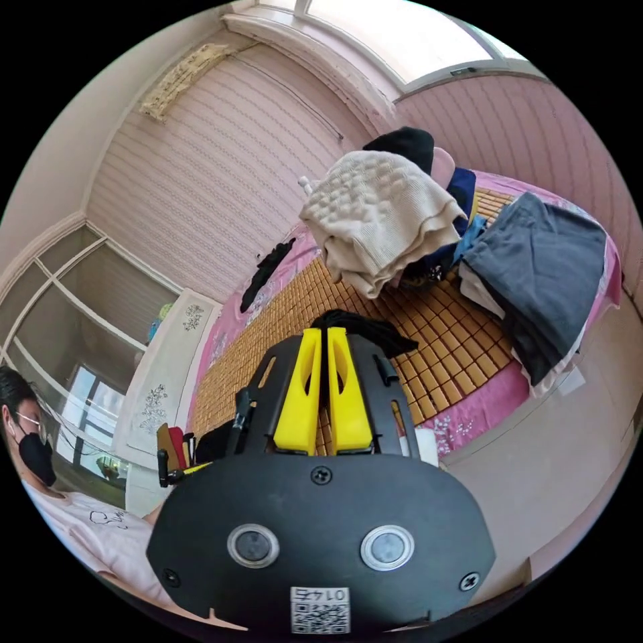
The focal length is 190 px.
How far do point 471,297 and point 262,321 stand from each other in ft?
3.35

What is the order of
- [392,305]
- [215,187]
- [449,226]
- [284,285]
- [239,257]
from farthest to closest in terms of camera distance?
1. [239,257]
2. [215,187]
3. [284,285]
4. [392,305]
5. [449,226]

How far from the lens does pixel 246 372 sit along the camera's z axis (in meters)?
0.92

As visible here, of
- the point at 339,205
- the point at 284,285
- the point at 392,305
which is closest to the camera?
the point at 339,205

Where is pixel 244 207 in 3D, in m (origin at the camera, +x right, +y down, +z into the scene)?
(-0.845, -1.297, 1.680)

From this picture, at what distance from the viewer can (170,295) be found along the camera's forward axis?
201.9 centimetres

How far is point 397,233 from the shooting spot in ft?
0.92

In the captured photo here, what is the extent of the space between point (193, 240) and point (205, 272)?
0.43 m

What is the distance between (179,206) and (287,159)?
1264 mm

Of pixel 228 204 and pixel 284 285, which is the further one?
pixel 228 204

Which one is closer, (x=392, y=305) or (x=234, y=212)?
(x=392, y=305)

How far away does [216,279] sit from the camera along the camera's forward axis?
2.14 metres

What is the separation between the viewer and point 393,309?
48.2cm

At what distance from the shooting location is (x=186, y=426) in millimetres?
1254

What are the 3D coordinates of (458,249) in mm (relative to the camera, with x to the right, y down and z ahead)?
(318, -183, 349)

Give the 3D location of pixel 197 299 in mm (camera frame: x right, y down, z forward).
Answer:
(-1632, -367, 2118)

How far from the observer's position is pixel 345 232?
12.47 inches

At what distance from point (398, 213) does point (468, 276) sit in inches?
7.33

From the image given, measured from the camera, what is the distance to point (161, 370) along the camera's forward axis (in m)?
1.35

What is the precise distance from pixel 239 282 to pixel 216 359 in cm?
117.5

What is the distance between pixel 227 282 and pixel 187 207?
3.494 feet

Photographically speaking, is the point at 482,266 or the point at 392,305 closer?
the point at 482,266

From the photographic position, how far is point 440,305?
1.270 ft
